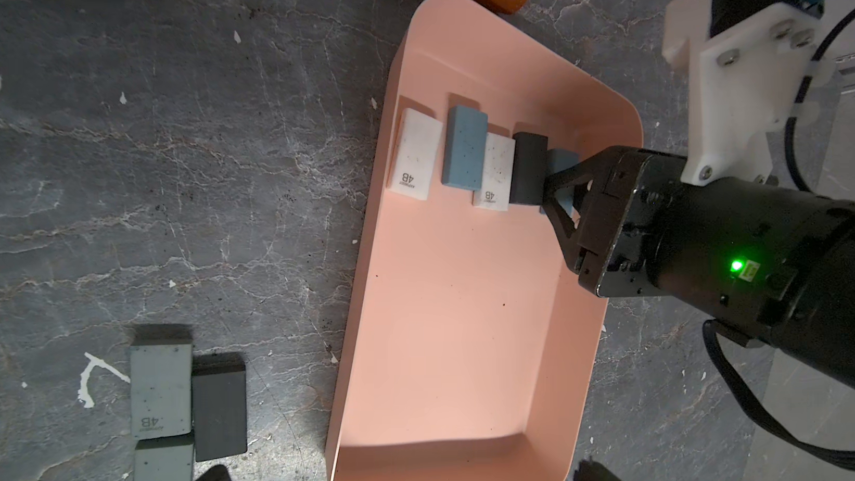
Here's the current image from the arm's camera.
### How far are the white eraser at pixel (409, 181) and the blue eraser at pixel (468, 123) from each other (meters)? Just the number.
0.052

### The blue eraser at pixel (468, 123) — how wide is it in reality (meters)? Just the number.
0.026

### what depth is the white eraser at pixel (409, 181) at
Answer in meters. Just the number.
0.205

